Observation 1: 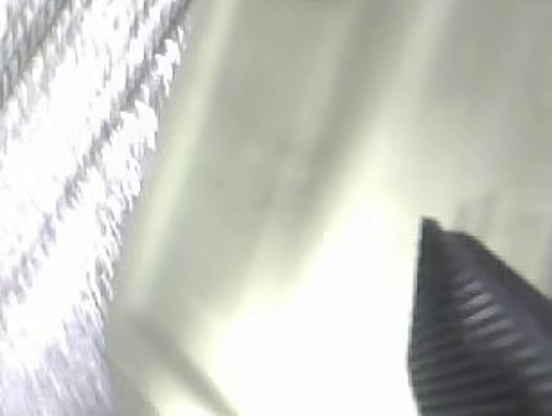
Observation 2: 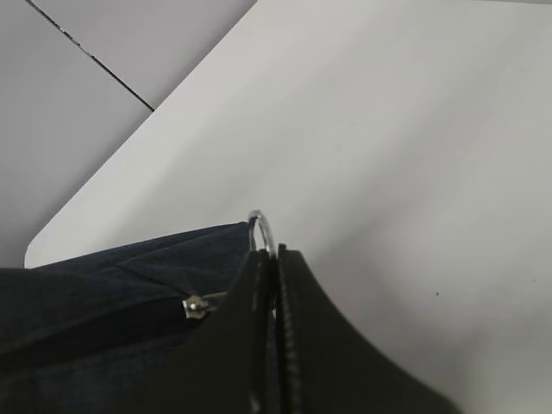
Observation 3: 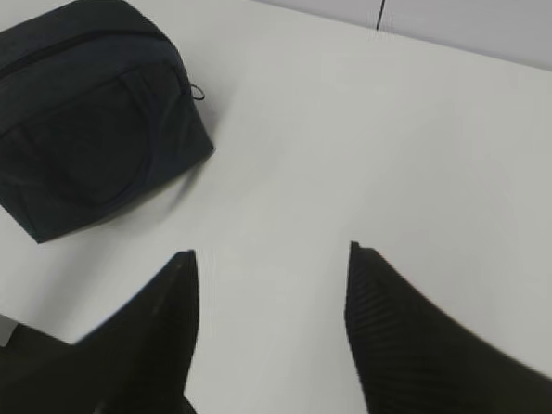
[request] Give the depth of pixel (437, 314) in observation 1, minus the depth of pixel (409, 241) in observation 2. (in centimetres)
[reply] -18.8 cm
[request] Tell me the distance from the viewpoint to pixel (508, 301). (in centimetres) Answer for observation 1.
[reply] 9.9 cm
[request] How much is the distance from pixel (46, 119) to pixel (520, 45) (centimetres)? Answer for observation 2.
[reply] 68.2 cm
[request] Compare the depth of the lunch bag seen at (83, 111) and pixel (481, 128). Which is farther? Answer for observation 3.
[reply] pixel (481, 128)
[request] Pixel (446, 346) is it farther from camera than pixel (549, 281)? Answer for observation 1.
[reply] no
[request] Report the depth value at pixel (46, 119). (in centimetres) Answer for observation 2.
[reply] 70.4 cm
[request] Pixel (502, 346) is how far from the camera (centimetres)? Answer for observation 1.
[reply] 9.5 cm
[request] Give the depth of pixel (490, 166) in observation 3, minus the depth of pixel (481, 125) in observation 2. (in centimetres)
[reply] 25.5 cm
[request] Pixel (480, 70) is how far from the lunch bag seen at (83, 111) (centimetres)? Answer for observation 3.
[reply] 54.0 cm
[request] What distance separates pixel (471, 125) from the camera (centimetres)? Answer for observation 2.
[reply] 31.7 cm
